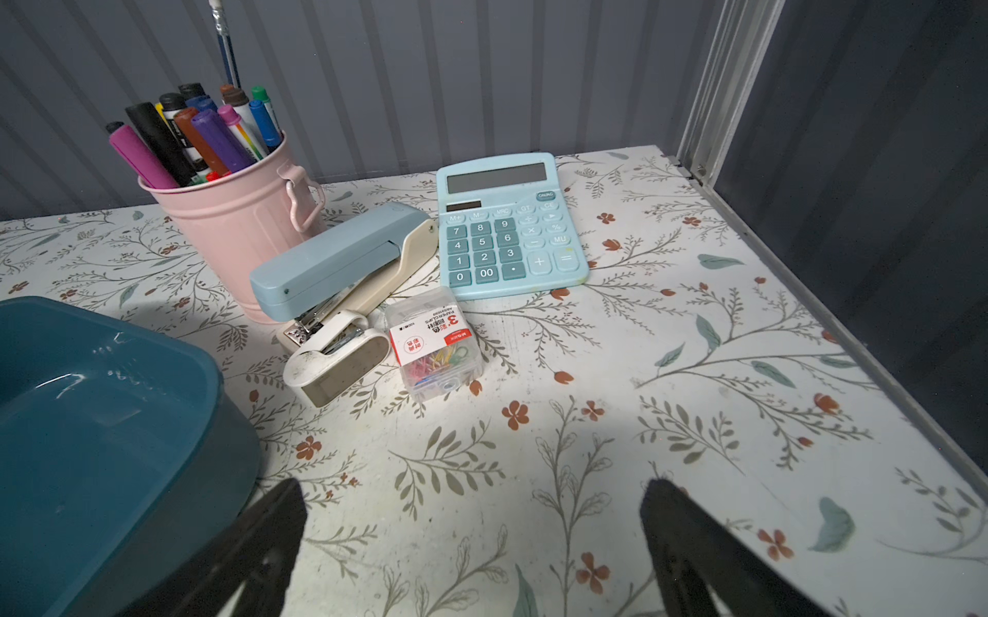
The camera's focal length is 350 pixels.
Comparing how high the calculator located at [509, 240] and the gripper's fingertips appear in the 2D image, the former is higher.
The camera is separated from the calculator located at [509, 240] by 29 cm.
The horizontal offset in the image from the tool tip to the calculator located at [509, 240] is 2 cm to the right.
